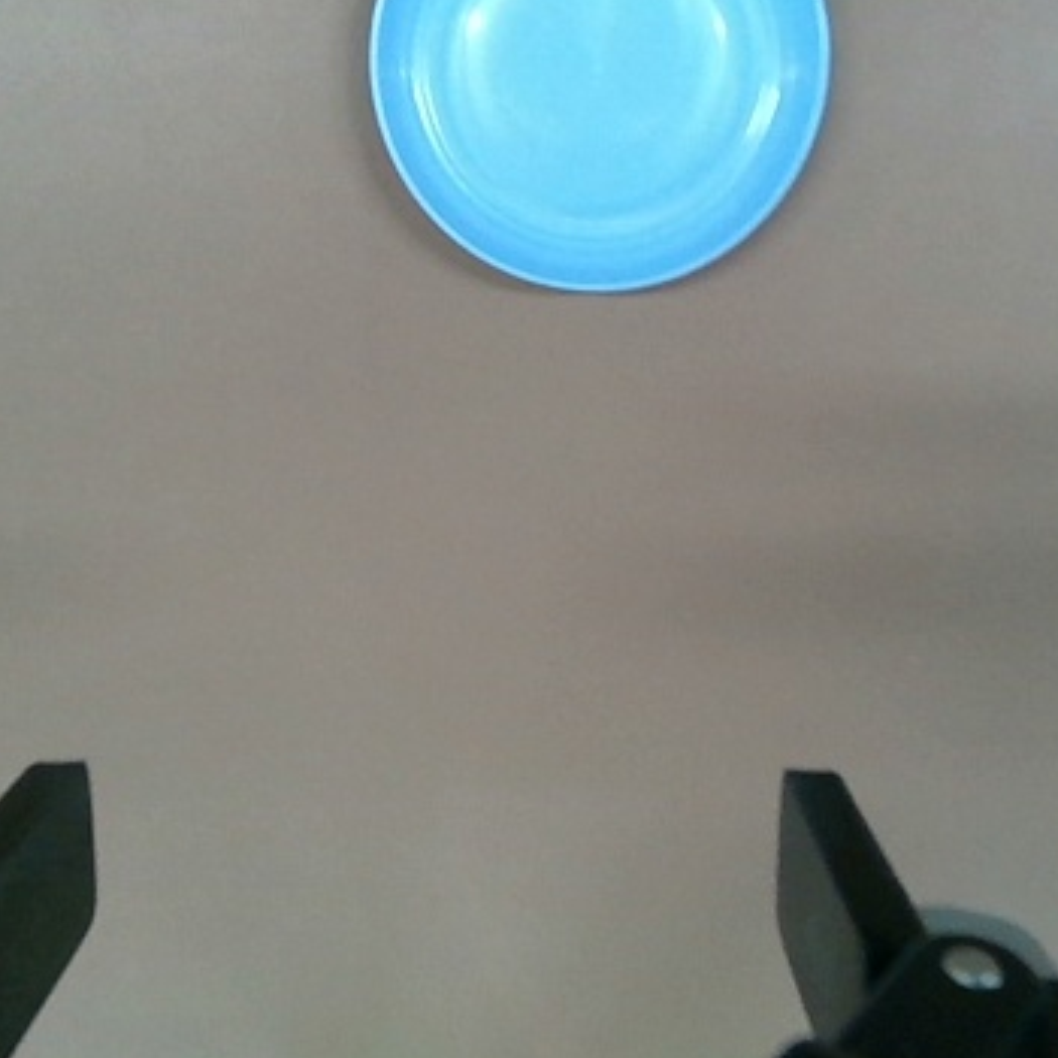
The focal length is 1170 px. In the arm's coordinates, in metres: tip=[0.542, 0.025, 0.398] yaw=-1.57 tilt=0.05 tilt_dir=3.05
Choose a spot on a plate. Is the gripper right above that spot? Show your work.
Plate: pixel (597, 52)
Where the gripper would land: (497, 353)
Gap right in the picture ≈ 0.047 m
Gap up in the picture ≈ 0.138 m
Picture right, in the arm's axes = (cos(yaw), sin(yaw)) = (cos(-1.57), sin(-1.57)) = (0.001, -1.000)
Picture up, in the arm's axes = (-sin(yaw), cos(yaw)) = (1.000, 0.001)
Move = gap right × picture right + gap up × picture up = 0.047 × (0.001, -1.000) + 0.138 × (1.000, 0.001) = (0.138, -0.047) m
Target = tip + move = (0.542, 0.025) + (0.138, -0.047) = (0.680, -0.022) m
Distance to move = √(0.138² + (-0.047)²) = 0.146 m
Lined up (within 0.02 m)? 0.146 ≥ 0.02, so no
